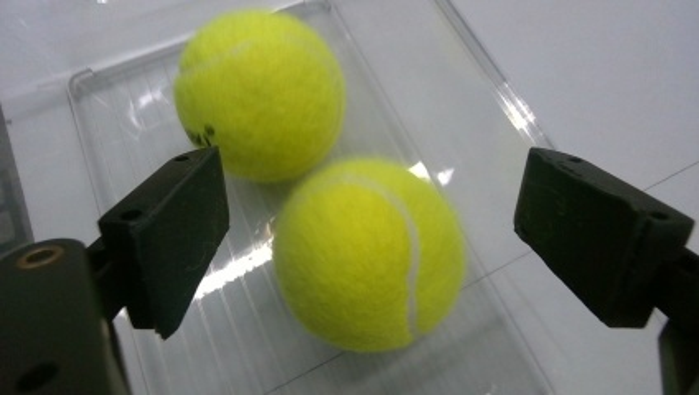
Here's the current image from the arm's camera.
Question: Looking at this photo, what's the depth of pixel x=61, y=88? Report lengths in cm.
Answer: about 18.8 centimetres

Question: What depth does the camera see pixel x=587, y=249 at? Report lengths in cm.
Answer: about 7.7 centimetres

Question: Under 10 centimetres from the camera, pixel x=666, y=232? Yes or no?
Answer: yes

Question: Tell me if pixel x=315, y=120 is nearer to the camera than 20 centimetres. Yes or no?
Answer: yes

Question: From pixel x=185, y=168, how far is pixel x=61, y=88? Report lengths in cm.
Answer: about 16.2 centimetres

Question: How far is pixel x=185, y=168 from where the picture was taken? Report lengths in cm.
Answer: about 8.5 centimetres

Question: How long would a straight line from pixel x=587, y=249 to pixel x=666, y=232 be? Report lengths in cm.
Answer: about 1.5 centimetres

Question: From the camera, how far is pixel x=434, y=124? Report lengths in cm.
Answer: about 18.8 centimetres

